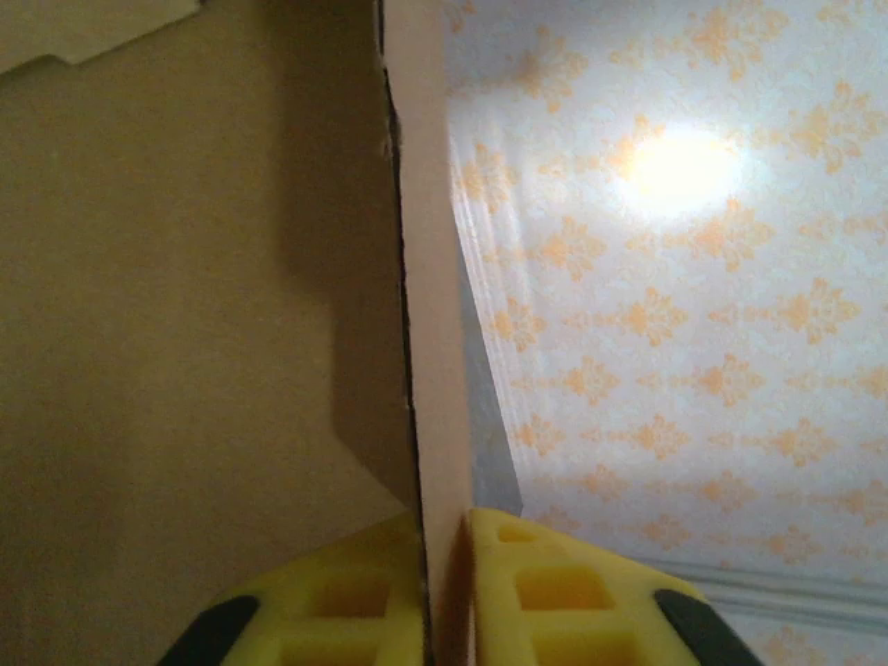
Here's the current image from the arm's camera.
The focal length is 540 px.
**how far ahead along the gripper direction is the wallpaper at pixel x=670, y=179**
About 13.8 in.

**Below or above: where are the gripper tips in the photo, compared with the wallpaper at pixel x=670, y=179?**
Below.

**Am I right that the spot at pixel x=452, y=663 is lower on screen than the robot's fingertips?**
Yes.

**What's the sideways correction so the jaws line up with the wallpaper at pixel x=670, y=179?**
Right: 6.6 in.

